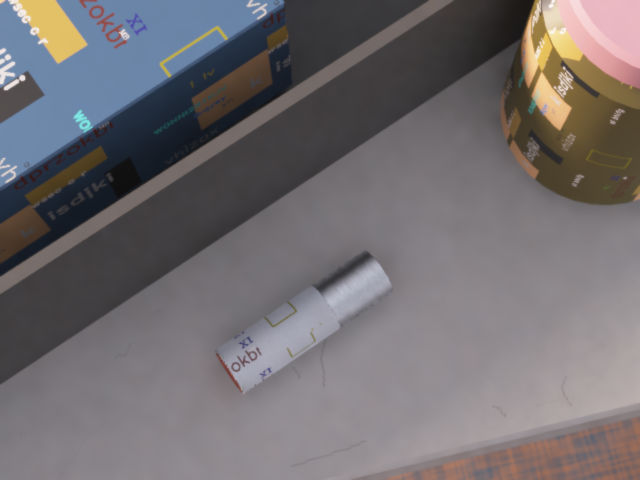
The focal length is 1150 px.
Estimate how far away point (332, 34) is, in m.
0.452
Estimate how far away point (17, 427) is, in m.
0.406
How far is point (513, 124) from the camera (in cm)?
42.1
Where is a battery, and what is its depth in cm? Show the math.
Pixel: (304, 321)
Edges: (228, 372), (382, 268)
Span in the image = sqrt((382 - 228)**2 + (372 - 268)**2) = 186 px
Real span ~ 6.5 cm
Distance = focal length * real span / span in the image = 1150 * 6.5 / 186 = 40.2 cm
